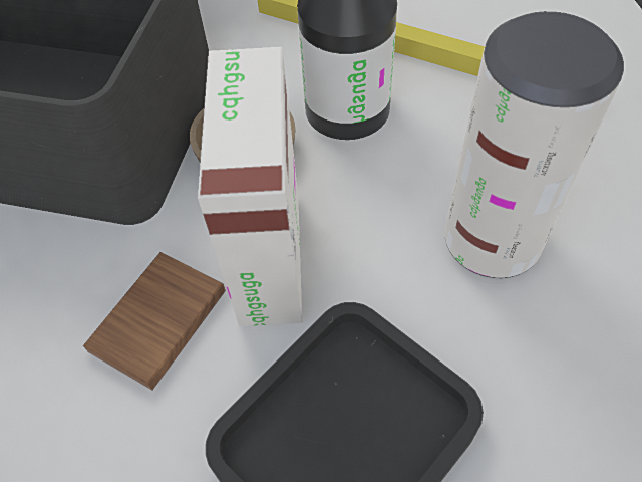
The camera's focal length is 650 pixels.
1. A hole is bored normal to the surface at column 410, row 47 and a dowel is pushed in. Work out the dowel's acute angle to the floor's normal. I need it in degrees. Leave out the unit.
90
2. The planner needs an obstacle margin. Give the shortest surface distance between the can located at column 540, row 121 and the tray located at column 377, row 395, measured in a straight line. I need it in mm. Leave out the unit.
57
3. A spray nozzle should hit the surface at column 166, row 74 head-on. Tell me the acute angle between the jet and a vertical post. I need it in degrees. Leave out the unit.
90
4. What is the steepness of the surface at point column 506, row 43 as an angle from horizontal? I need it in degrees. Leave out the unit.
0
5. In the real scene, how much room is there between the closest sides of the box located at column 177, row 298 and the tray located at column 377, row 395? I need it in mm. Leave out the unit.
41
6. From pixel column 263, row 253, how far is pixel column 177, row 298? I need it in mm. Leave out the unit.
80
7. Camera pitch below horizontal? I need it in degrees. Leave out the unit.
57
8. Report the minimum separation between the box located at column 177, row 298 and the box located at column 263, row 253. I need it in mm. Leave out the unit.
8
